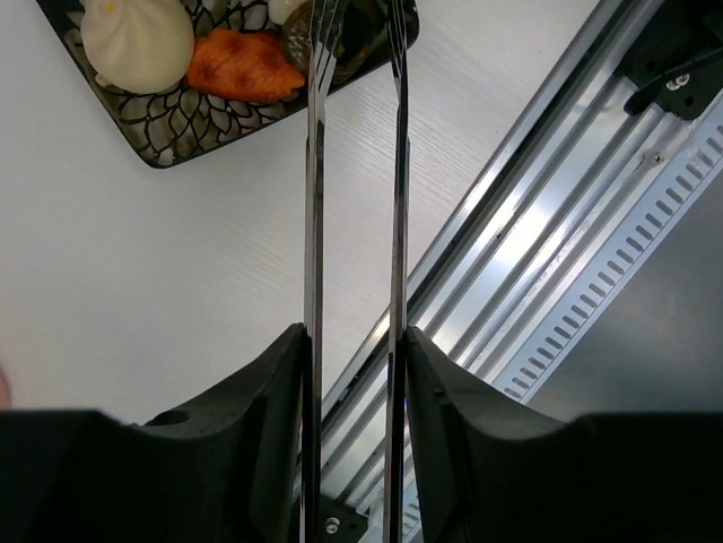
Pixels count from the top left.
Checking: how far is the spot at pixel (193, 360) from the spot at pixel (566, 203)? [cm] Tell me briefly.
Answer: Looks like 30.8 cm.
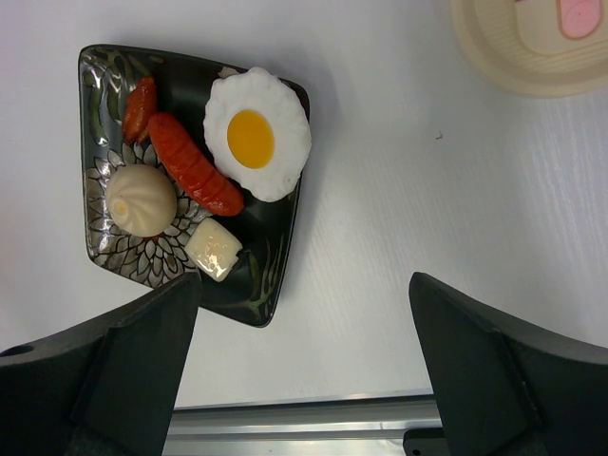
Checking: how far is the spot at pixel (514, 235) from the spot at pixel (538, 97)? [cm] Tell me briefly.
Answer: Looks like 8.5 cm.
